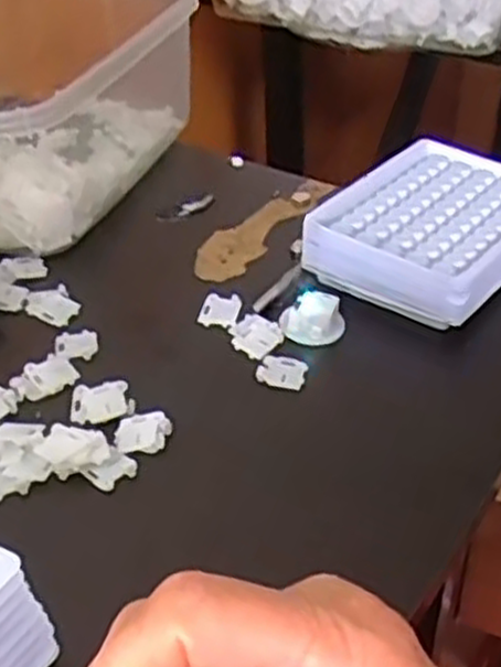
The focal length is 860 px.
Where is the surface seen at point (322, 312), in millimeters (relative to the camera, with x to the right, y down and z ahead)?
(37, -10, 433)

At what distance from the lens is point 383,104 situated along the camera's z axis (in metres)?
1.296

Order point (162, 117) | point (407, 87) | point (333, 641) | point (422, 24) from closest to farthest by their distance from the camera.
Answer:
1. point (333, 641)
2. point (162, 117)
3. point (422, 24)
4. point (407, 87)

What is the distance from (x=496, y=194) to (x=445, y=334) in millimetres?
104

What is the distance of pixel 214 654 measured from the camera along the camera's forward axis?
0.633 feet

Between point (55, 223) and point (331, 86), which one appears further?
point (331, 86)

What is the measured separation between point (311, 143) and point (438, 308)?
1070 mm

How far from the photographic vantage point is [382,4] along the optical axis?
0.712 metres

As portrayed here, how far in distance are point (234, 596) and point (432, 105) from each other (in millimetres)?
784

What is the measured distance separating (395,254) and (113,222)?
199mm

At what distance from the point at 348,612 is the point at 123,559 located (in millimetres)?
177

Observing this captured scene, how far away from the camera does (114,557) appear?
357 mm

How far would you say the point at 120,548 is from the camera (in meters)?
0.358

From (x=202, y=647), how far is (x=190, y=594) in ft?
0.041

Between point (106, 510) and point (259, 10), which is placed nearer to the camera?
point (106, 510)

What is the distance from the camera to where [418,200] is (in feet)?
1.608

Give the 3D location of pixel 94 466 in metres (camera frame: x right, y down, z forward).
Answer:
(-0.066, 0.057, 0.365)

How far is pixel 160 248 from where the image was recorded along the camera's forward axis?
0.515 m

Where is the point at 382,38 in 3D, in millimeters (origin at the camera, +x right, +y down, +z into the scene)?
(110, -240, 731)

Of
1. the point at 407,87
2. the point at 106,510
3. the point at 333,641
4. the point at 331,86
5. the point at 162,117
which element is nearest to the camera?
the point at 333,641

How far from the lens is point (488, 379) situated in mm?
425

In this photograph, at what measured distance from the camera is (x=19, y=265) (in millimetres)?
499

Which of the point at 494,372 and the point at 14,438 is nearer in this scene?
the point at 14,438
